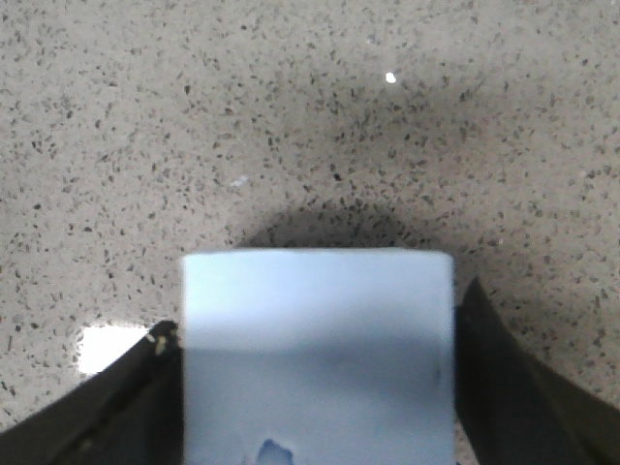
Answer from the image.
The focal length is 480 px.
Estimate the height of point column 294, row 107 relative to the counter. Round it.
approximately 0 in

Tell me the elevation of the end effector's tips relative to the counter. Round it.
approximately 2 in

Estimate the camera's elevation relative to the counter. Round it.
approximately 7 in

